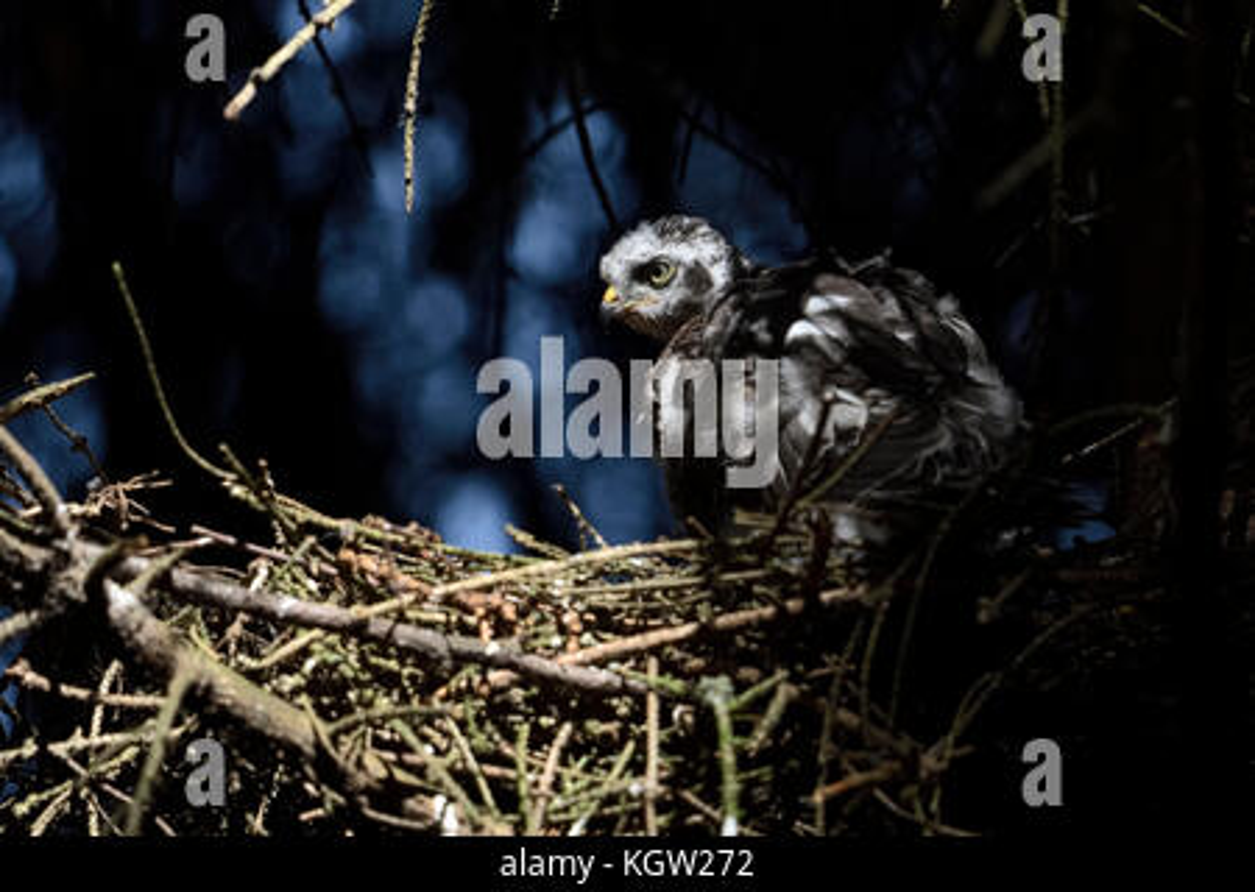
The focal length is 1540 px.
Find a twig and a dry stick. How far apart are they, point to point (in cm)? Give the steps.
Twig: pixel (651, 751), depth ≈ 70.9 cm
Dry stick: pixel (383, 631), depth ≈ 71.7 cm
Gap in the image plane ≈ 13.6 cm
Depth gap = 71.7 − 70.9 = 0.8 cm
Straight-line distance = √(gap in the image plane² + depth gap²) = √(13.6² + 0.8²) = 13.6 cm
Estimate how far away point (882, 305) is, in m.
0.953
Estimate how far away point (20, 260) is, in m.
0.998
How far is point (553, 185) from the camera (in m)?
1.070
